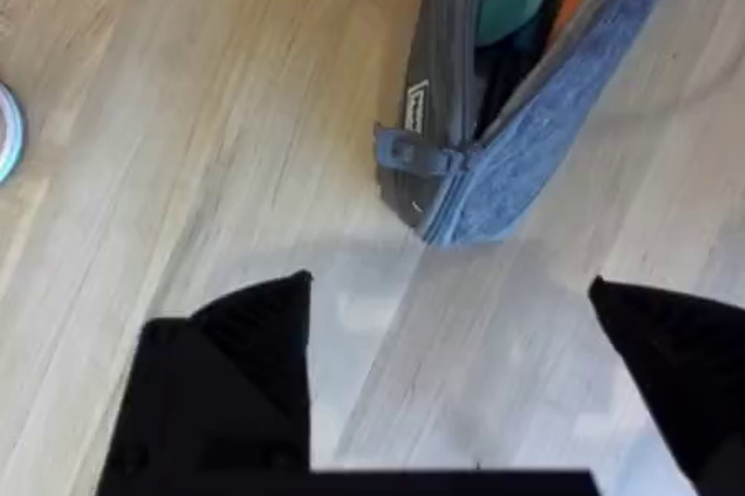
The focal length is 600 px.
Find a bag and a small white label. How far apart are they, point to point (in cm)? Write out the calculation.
Bag: pixel (474, 151), depth ≈ 26.5 cm
Small white label: pixel (414, 93), depth ≈ 30.1 cm
Difference across the image ≈ 4.1 cm
Depth difference = 30.1 − 26.5 = 3.6 cm
Distance = √(difference across the image² + depth difference²) = √(4.1² + 3.6²) = 5.5 cm
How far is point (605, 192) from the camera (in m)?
0.328
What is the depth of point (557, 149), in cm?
29.5
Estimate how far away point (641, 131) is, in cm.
32.6
